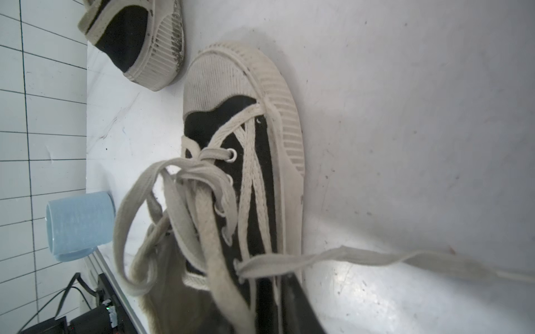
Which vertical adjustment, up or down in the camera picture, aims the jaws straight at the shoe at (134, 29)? up
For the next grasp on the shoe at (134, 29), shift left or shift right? left
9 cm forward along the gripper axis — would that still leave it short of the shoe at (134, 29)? Yes
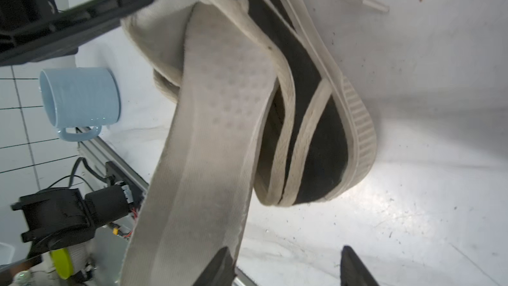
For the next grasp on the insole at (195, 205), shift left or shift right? left
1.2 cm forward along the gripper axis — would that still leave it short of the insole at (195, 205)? Yes
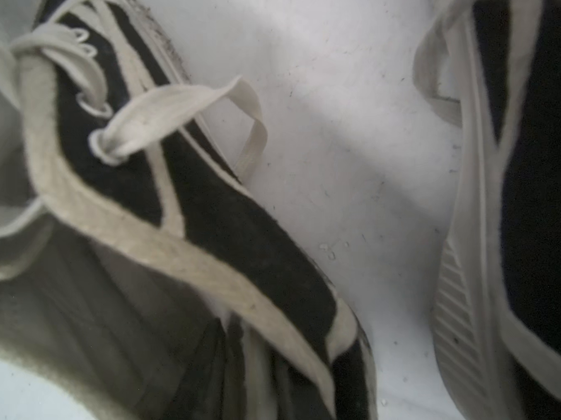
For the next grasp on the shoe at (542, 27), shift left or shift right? right
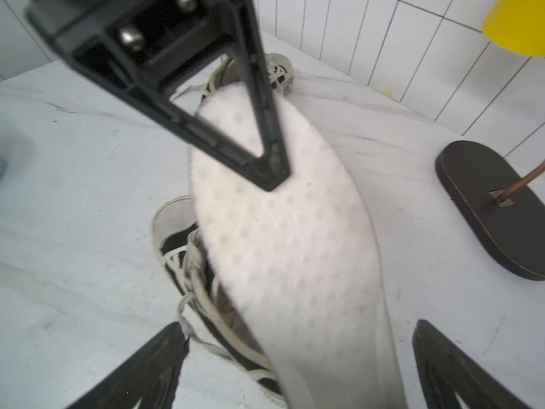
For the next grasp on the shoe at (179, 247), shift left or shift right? left
